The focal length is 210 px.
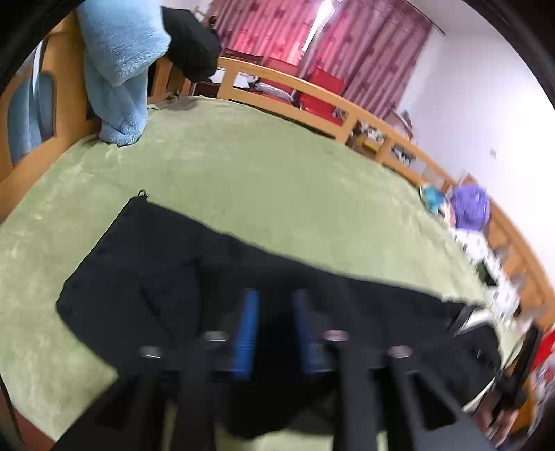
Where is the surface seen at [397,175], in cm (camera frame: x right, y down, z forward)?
(77.6, -41.1, 113.9)

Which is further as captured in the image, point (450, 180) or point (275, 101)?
point (450, 180)

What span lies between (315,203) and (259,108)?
0.786 m

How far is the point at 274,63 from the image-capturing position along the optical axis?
5.411ft

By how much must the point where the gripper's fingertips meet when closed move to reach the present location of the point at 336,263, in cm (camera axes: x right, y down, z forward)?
(11.1, 0.5, 24.0)

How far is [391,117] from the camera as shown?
6.460ft

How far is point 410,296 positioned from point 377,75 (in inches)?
104.80

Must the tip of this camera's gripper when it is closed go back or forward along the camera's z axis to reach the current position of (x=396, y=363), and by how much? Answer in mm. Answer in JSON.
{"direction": "back", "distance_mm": 74}

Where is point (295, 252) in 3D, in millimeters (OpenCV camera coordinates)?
(35, 18, 351)

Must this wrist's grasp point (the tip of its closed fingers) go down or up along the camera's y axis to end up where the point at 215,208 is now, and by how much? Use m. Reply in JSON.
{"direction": "up", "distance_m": 0.091}

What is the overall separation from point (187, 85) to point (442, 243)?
1.452 meters

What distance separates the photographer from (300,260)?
34.4cm

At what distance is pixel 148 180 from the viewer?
1.130ft

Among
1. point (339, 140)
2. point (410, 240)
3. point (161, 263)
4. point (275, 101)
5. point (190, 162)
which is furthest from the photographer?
point (339, 140)

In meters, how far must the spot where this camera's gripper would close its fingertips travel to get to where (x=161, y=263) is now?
0.169

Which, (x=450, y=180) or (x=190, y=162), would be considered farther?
(x=450, y=180)

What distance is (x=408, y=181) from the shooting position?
1.212m

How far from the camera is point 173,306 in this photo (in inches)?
8.02

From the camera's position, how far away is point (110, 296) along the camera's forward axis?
178mm

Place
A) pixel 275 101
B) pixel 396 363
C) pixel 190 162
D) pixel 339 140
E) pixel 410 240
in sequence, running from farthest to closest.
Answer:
pixel 339 140 → pixel 275 101 → pixel 410 240 → pixel 190 162 → pixel 396 363

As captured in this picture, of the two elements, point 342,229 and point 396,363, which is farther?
point 342,229

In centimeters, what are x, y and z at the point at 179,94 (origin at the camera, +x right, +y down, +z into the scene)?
(-46.5, -71.4, 78.7)

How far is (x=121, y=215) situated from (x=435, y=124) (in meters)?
2.698

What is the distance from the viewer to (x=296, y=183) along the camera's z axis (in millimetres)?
543

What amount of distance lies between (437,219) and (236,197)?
3.908ft

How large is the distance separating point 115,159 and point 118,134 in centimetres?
9.9

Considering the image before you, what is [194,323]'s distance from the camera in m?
0.201
